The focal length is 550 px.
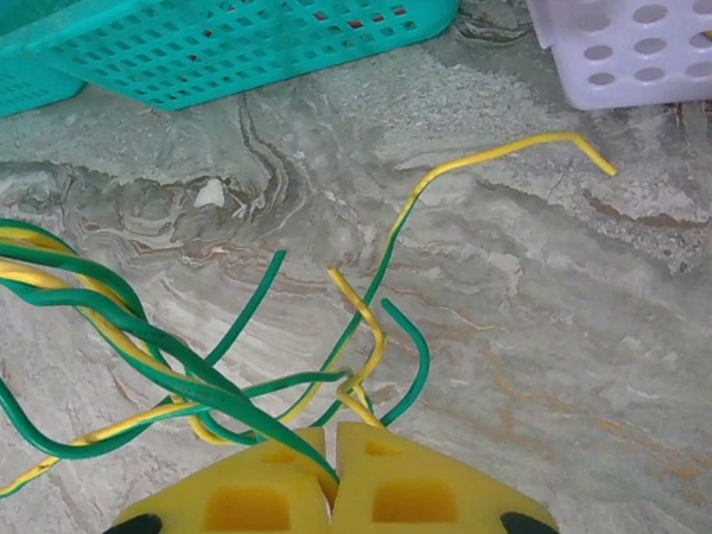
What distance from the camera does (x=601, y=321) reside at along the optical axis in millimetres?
190

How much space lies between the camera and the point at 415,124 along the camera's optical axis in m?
0.252

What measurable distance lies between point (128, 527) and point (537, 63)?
9.26 inches

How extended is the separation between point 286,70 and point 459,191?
121mm

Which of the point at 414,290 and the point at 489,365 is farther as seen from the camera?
the point at 414,290

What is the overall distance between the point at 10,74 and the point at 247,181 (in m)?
0.210

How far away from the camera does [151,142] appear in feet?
1.104

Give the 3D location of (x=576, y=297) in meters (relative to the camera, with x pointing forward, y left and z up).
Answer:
(0.196, -0.077, -0.011)

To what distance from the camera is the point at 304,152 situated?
27.6 centimetres

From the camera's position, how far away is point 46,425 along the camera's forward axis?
286mm

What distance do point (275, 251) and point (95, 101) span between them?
0.228 metres

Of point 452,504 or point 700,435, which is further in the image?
point 700,435

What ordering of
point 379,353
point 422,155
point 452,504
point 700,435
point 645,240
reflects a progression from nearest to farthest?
point 452,504 → point 700,435 → point 645,240 → point 379,353 → point 422,155

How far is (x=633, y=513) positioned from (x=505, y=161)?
13.2 cm

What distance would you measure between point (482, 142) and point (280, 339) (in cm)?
12.2

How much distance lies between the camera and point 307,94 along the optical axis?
0.291 m

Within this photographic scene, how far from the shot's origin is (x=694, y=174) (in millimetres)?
194

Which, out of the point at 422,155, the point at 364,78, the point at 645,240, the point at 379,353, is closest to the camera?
the point at 645,240

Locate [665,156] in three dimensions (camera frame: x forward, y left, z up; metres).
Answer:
(0.200, -0.111, 0.040)

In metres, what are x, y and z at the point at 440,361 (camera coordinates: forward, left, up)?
(0.208, -0.032, -0.036)

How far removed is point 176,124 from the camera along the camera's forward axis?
1.087ft

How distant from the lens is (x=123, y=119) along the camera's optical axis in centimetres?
36.0

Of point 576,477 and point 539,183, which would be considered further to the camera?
point 539,183
